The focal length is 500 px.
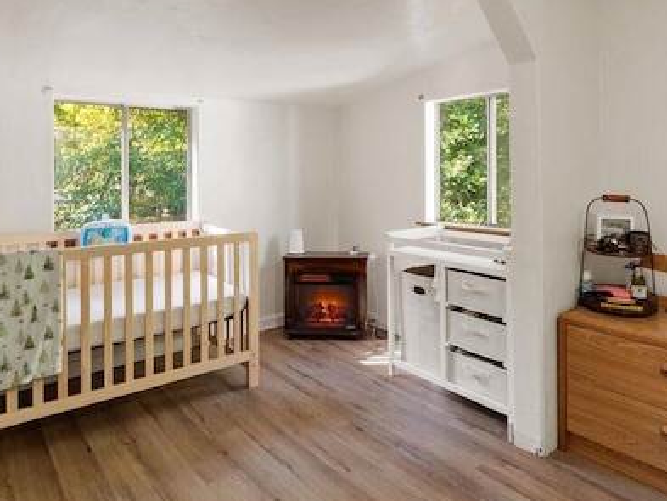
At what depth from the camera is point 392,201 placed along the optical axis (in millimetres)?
4136

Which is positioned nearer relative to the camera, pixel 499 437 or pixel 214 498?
pixel 214 498

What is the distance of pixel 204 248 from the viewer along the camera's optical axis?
291 cm

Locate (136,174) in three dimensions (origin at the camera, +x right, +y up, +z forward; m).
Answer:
(-1.51, 0.59, 3.75)

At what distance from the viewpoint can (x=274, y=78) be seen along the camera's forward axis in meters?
3.49

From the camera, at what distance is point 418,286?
3.00 metres

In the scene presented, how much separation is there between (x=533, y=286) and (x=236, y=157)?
105 inches

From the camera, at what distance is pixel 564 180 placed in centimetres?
235

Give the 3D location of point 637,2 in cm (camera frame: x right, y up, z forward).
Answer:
(147, 120, 234)

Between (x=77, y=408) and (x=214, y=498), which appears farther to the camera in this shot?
(x=77, y=408)

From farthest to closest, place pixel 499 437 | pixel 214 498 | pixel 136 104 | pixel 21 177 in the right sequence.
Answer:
pixel 136 104 > pixel 21 177 > pixel 499 437 > pixel 214 498

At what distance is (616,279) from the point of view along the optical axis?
2619mm

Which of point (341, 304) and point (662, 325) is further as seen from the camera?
point (341, 304)

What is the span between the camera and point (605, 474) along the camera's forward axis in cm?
222

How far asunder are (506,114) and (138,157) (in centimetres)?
273

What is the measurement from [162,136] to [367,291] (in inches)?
83.7

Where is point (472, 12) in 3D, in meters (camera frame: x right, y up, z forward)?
(0.77, 1.32, 2.67)

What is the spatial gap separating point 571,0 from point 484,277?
141 cm

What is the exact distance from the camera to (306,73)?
3.44 metres

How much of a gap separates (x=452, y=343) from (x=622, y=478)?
0.94 m

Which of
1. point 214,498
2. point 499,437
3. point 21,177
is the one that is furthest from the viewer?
point 21,177

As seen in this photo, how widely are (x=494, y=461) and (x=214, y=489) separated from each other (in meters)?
1.23

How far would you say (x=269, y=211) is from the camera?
4.33m
